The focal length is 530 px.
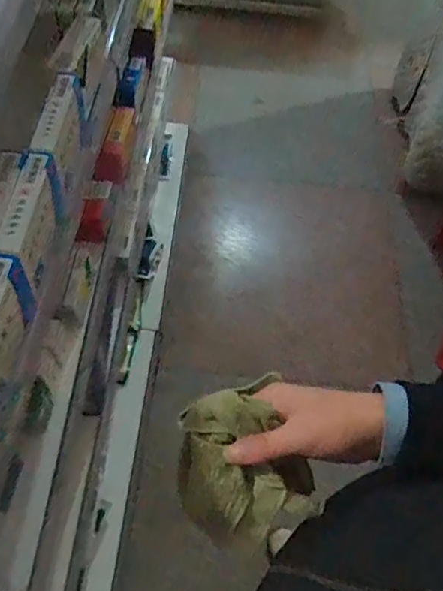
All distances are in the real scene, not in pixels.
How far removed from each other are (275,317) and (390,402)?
4.137 feet

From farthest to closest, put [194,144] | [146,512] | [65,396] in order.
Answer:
[194,144] → [146,512] → [65,396]

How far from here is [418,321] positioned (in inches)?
66.46

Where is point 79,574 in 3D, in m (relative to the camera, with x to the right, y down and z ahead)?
(-0.297, 0.583, 1.109)

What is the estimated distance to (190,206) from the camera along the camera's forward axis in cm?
189.9

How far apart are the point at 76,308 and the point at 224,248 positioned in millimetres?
1071

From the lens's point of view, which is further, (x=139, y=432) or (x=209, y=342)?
(x=209, y=342)

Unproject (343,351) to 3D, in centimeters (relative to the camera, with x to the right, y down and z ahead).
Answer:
(38.8, 17.9, 170.3)

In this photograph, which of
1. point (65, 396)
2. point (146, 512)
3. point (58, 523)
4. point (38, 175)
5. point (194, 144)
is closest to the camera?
point (38, 175)

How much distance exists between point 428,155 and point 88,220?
6.004ft

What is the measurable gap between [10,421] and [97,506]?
0.768 meters

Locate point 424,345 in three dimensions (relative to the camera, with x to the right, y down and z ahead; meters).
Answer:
(0.636, 0.155, 1.685)

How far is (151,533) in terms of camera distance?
4.371ft

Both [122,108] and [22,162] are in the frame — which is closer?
[22,162]

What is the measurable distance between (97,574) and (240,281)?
0.929 meters

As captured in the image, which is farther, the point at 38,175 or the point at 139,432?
the point at 139,432

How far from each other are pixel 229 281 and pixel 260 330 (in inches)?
7.32

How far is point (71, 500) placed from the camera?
1050 millimetres

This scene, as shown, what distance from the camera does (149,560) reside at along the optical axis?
1.307m

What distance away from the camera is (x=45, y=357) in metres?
0.781

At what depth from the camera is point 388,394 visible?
1.417 feet

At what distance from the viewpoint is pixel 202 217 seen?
1.930 meters

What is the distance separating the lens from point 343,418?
0.421 metres
